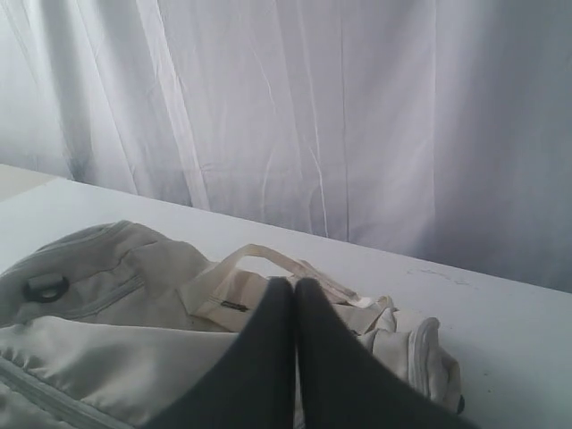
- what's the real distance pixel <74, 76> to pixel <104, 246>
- 785 millimetres.
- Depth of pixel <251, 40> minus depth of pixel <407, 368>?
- 443 millimetres.
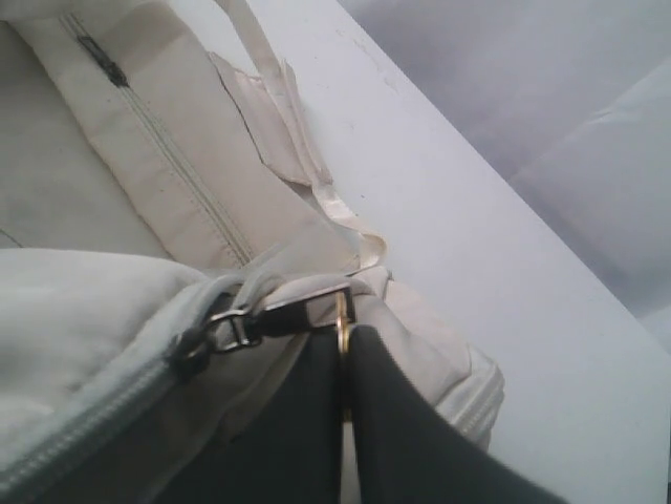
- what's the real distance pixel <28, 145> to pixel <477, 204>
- 420 millimetres.
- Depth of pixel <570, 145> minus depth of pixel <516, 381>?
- 147 millimetres.
